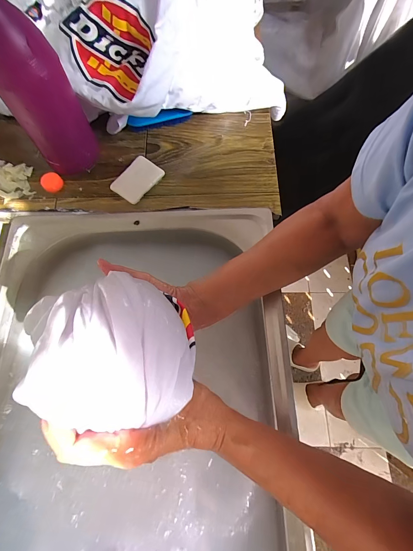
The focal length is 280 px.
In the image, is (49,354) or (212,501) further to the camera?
(212,501)

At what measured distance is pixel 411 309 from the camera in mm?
214

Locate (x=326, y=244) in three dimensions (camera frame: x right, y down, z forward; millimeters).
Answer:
(142, -37, 330)

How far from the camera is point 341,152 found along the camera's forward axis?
2.533 feet

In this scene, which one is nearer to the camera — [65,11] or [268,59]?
[65,11]

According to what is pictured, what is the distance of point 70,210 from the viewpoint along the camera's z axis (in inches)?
17.30

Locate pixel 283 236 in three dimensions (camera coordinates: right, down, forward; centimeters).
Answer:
(9.2, -4.7, 33.2)

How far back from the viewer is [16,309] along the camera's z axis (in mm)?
392

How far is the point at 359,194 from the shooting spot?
26.4 cm

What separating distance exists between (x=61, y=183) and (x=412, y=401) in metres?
0.52

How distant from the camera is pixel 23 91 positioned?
34.0 centimetres

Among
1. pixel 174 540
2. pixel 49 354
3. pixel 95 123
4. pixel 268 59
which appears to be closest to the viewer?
pixel 49 354

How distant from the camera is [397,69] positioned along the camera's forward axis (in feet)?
2.38

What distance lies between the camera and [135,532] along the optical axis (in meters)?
0.32

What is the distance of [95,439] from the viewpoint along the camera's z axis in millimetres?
184

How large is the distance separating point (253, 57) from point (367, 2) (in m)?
0.64

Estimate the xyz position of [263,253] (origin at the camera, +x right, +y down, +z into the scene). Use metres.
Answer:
(0.067, -0.026, 0.329)

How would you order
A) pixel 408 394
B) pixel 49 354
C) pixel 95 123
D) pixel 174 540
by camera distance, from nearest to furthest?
1. pixel 49 354
2. pixel 408 394
3. pixel 174 540
4. pixel 95 123

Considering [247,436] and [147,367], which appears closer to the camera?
[147,367]

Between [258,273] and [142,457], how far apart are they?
218mm

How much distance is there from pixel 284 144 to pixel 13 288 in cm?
72.6

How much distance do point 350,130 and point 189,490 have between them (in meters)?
0.85

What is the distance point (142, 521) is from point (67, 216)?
16.47 inches
